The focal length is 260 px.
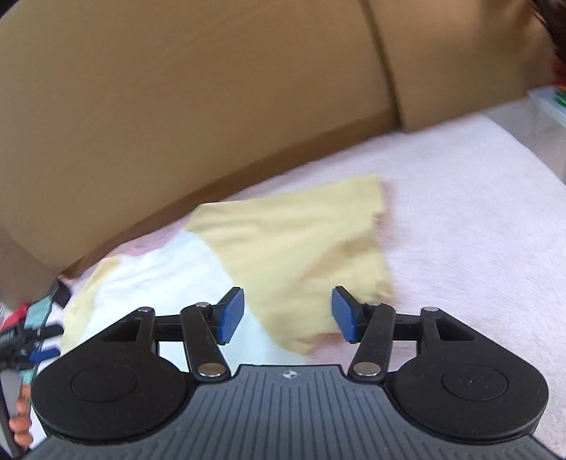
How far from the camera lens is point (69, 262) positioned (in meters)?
0.380

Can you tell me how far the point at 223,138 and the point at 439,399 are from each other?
0.244m

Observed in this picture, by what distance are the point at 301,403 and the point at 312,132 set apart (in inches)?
8.69

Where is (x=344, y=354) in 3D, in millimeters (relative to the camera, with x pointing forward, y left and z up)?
(114, -26, -55)

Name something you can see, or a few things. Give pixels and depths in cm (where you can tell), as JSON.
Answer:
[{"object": "white panel", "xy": [170, 276], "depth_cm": 21.9}, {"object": "clear plastic bin", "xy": [545, 120]}]

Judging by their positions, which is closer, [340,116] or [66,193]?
[340,116]

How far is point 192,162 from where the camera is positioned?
9.69 inches

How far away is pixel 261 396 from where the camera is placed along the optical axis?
0.049 metres

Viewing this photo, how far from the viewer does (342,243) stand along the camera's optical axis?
155 mm

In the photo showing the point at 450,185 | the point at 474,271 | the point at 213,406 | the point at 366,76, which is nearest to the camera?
the point at 213,406

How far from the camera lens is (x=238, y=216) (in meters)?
0.227

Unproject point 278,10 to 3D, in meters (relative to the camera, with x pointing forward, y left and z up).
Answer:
(0.141, 0.008, 0.167)

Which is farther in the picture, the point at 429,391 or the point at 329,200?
the point at 329,200

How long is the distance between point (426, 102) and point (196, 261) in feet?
0.808

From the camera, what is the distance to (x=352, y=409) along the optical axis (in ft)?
0.146

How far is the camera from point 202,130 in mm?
220

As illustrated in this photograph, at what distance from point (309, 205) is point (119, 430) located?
0.177 m

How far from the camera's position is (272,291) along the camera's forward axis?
0.503 ft
